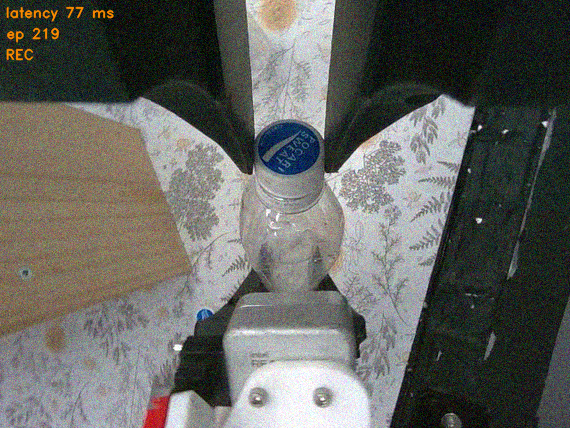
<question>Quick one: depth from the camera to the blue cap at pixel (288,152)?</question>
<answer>14 centimetres.</answer>
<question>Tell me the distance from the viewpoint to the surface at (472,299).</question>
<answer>36 centimetres.</answer>
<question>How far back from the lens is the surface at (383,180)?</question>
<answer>38 centimetres.</answer>
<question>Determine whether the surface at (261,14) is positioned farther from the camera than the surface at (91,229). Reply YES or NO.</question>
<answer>NO.</answer>
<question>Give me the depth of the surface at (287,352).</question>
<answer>11 centimetres.</answer>
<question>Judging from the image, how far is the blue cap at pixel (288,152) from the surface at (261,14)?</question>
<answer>8 centimetres.</answer>
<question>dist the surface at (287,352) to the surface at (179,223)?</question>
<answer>36 centimetres.</answer>
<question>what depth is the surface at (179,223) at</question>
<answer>44 centimetres.</answer>
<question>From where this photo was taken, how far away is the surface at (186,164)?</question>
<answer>44 centimetres.</answer>
